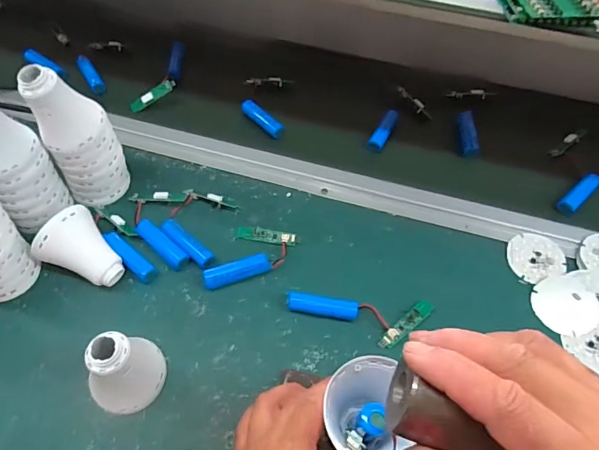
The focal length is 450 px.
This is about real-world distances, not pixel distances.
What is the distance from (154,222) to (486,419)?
0.39 metres

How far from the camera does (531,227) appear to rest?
51.4cm

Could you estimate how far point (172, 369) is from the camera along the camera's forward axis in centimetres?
40.7

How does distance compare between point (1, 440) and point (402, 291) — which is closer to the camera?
point (1, 440)

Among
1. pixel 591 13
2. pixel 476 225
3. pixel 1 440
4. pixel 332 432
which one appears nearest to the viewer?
pixel 332 432

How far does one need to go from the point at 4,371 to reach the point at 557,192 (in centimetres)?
62.3

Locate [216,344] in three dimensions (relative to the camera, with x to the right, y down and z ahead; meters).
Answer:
(-0.079, 0.113, 0.422)

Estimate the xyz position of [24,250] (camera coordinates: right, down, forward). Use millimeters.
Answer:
(-266, 25, 426)

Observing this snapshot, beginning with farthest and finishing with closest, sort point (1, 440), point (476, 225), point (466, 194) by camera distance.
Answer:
point (466, 194)
point (476, 225)
point (1, 440)

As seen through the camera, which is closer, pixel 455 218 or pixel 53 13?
pixel 455 218

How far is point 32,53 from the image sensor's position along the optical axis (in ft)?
2.04

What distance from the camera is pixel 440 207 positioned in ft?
1.71

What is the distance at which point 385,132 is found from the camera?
22.47 inches

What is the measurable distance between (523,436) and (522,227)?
0.40m

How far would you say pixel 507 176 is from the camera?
22.45 inches

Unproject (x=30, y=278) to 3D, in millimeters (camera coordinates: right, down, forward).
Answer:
(-269, 54, 441)

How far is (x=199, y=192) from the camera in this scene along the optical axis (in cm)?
51.1

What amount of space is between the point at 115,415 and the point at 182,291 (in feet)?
0.41

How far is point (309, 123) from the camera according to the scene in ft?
1.94

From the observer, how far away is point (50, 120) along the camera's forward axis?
0.40 metres

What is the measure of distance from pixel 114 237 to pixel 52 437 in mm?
189

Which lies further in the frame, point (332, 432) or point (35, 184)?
point (35, 184)

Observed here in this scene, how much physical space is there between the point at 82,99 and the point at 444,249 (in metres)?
0.40
